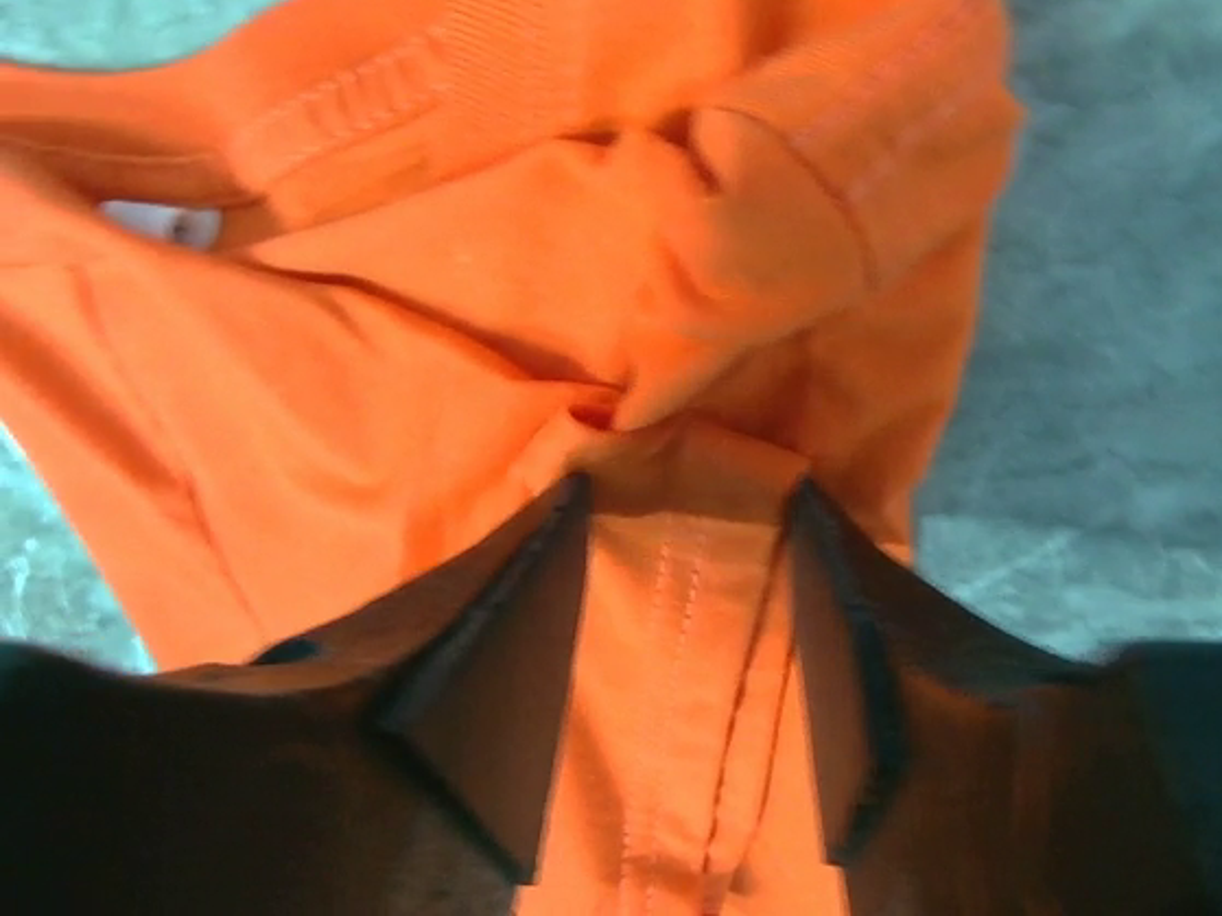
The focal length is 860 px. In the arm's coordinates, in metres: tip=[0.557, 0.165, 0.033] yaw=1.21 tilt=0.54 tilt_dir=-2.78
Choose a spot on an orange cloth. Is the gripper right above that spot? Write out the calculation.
Orange cloth: at (608, 178)
Spot straight below the gripper: (686, 493)
Error right in the picture ≈ -0.013 m
Error up in the picture ≈ 0.053 m
Picture right, in the arm's axes = (cos(yaw), sin(yaw)) = (cos(1.21), sin(1.21)) = (0.353, 0.936)
Picture up, in the arm's axes = (-sin(yaw), cos(yaw)) = (-0.936, 0.353)
Move = error right * picture right + error up * picture up = -0.013 * (0.353, 0.936) + 0.053 * (-0.936, 0.353) = (-0.054, 0.007) m
Target = tip + move = (0.557, 0.165) + (-0.054, 0.007) = (0.503, 0.172) m
Distance to move = sqrt((-0.054)^2 + 0.007^2) = 0.054 m
Lined up (within 0.02 m)? 0.054 >= 0.02, so no
